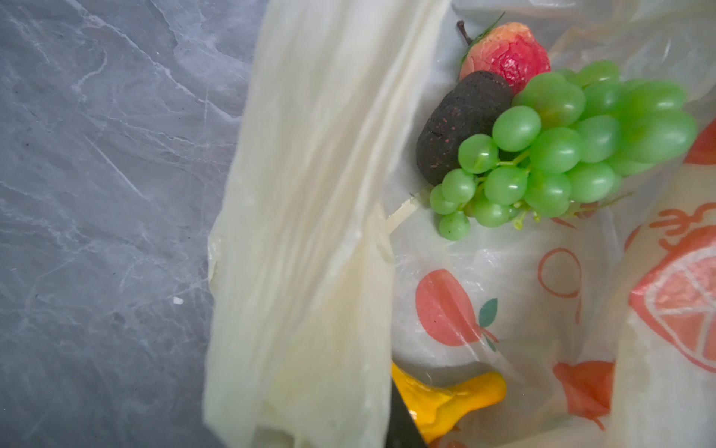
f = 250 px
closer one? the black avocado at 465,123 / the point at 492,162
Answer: The point at 492,162
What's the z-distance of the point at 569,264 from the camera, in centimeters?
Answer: 16.7 centimeters
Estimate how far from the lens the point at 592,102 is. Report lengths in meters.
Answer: 0.116 meters
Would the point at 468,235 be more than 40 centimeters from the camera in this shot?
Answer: No
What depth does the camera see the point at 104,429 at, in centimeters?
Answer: 12.2 centimeters
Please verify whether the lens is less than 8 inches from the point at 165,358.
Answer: Yes
